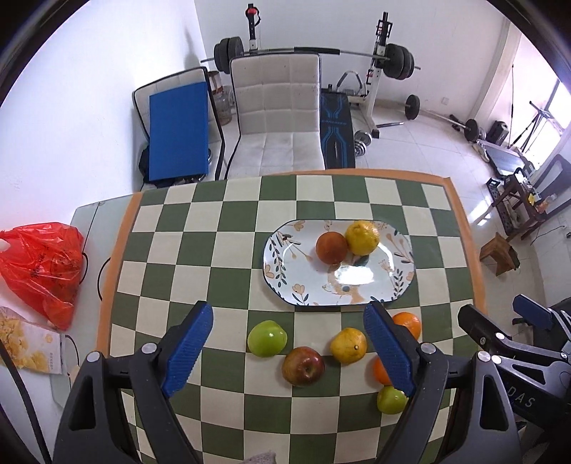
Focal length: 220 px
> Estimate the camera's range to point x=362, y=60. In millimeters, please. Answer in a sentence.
From where the picture was taken, point x=362, y=60 is about 1365 mm away.
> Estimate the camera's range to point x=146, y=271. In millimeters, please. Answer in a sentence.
From where the picture was taken, point x=146, y=271 is about 393 mm away.
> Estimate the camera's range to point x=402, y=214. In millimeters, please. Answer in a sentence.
From where the picture was taken, point x=402, y=214 is about 431 mm away.
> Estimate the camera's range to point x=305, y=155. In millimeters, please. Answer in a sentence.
From where the picture was taken, point x=305, y=155 is about 918 mm away.
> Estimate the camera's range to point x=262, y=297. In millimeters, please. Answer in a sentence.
From where the picture was taken, point x=262, y=297 is about 369 mm away.
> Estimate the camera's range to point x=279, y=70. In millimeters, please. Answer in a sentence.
From where the picture was taken, point x=279, y=70 is about 728 mm away.
